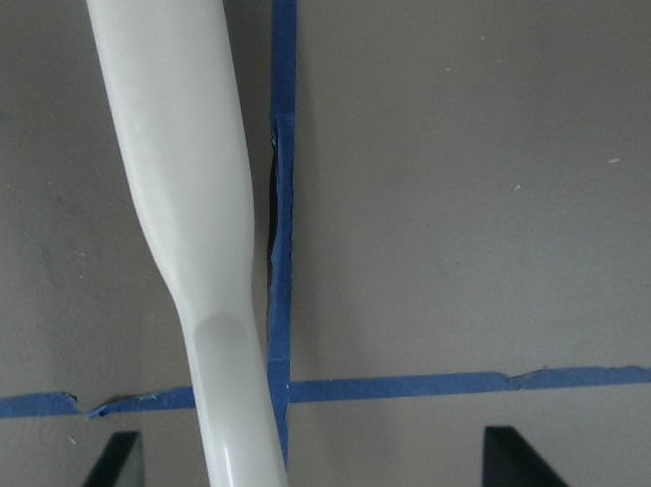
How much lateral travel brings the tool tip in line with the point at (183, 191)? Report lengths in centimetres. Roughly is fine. left 4 cm
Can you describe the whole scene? A long, glossy white object that narrows partway along lies on a dull grey surface. Blue tape lines cross on the surface, with some torn or wrinkled spots. Two dark, blurry gripper tips show at the bottom edge.
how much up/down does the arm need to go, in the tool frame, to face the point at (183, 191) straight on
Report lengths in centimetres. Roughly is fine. up 7 cm
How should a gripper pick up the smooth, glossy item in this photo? Close the jaws across its narrower section with a firm, steady grip, since the shiny surface could slip.
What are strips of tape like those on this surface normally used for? Marking or masking off areas
